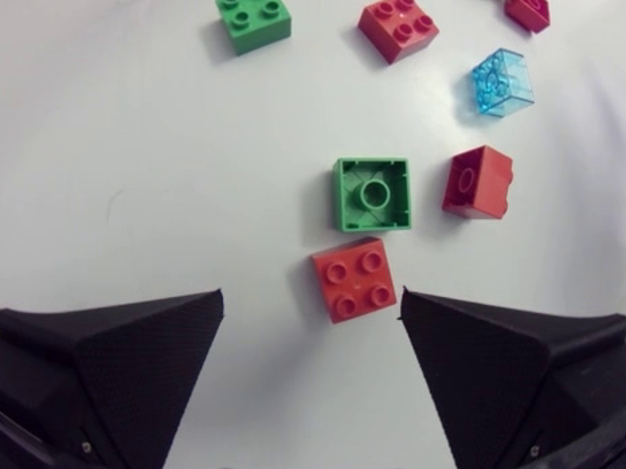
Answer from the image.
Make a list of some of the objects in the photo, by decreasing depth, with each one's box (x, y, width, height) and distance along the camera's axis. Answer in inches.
green toy brick: [333, 159, 78, 73]; 5.4 in
red toy brick: [359, 0, 80, 65]; 5.2 in
red toy brick: [312, 238, 84, 85]; 5.1 in
transparent blue toy brick: [472, 48, 63, 69]; 5.1 in
green toy brick: [216, 0, 76, 55]; 5.0 in
red toy brick: [442, 146, 71, 73]; 4.9 in

